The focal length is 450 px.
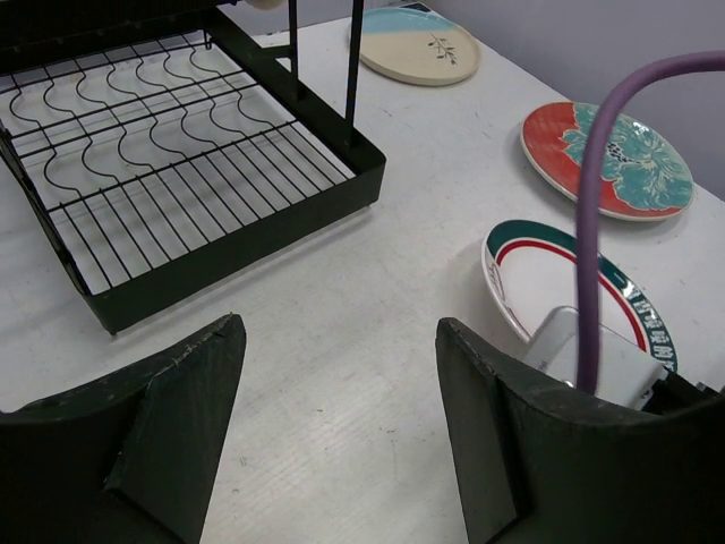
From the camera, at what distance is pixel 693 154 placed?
1.997ft

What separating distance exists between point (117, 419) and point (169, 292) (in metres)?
0.296

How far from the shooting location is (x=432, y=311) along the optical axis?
1.357 ft

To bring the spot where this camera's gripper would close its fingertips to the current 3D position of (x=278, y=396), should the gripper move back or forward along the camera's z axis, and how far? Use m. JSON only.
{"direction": "forward", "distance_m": 0.199}

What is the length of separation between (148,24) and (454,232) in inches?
18.93

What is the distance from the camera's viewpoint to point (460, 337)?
0.117m

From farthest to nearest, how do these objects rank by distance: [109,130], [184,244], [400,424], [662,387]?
1. [109,130]
2. [184,244]
3. [400,424]
4. [662,387]

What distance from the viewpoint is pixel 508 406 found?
0.079 metres

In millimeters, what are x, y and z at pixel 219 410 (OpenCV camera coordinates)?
(-37, 37, 123)

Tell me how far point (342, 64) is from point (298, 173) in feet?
0.811

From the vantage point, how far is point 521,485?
0.072m

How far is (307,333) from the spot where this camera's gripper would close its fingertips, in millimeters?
238

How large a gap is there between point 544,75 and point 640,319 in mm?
475

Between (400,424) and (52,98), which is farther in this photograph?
(52,98)

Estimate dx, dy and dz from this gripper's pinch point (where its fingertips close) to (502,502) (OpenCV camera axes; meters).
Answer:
(0.033, 0.025, -0.069)

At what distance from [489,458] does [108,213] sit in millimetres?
432

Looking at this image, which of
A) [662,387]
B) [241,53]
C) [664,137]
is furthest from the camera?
[664,137]

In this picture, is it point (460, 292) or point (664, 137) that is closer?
point (460, 292)

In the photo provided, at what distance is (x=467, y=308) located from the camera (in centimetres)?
42.0

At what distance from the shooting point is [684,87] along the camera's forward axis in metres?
0.584

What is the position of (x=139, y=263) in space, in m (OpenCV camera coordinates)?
(-0.191, -0.011, 0.395)

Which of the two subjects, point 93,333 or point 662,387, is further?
point 93,333

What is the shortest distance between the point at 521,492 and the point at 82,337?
0.374 meters

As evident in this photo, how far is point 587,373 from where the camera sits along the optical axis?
17.8 centimetres

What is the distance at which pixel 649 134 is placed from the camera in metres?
0.588

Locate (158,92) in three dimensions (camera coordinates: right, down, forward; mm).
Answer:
(-235, -220, 528)

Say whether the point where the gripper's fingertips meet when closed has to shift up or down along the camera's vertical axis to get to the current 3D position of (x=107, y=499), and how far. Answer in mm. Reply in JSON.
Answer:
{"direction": "down", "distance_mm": 19}
